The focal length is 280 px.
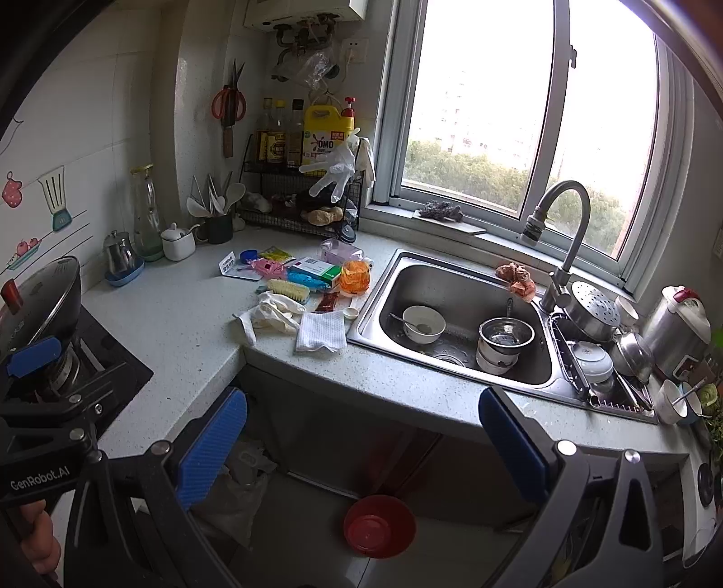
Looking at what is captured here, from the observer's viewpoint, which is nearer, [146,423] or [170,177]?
[146,423]

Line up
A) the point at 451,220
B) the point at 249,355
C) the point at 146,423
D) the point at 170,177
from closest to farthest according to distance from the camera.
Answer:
the point at 146,423 < the point at 249,355 < the point at 170,177 < the point at 451,220

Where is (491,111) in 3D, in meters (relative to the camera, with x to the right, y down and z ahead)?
(0.380, -0.584, 0.592)

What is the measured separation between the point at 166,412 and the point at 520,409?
0.529 meters

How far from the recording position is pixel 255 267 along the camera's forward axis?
1.902ft

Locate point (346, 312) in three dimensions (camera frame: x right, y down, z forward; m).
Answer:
(-0.033, 0.010, 0.499)

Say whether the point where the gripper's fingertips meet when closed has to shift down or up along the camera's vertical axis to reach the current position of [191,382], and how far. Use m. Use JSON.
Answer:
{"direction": "down", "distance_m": 0.075}

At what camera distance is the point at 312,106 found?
58.5cm

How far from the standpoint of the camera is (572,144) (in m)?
0.552

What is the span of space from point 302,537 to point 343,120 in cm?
128.4

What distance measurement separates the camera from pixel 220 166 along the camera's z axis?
2.129 feet

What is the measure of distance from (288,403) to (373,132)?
2.313 feet

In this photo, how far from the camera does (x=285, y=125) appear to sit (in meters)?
0.642

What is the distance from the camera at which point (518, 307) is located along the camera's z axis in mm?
652

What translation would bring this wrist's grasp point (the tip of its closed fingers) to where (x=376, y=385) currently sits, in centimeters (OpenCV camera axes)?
(1.6, 7.7, 25.6)

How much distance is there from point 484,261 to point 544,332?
0.967 feet

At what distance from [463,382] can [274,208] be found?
2.273 ft

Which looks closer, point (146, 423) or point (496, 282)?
point (146, 423)

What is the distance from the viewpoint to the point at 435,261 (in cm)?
72.5

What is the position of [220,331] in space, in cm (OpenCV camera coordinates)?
(-25.3, 4.2, 43.0)

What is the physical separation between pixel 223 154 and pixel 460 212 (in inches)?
28.81

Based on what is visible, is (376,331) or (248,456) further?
(248,456)

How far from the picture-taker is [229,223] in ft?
2.239

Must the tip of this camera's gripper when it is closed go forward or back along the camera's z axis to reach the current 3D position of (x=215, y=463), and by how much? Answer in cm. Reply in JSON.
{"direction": "back", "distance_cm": 5.6}

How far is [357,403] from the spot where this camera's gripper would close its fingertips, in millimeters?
273

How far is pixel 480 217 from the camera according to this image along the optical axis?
30.39 inches

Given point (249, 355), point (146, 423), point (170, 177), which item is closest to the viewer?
point (146, 423)
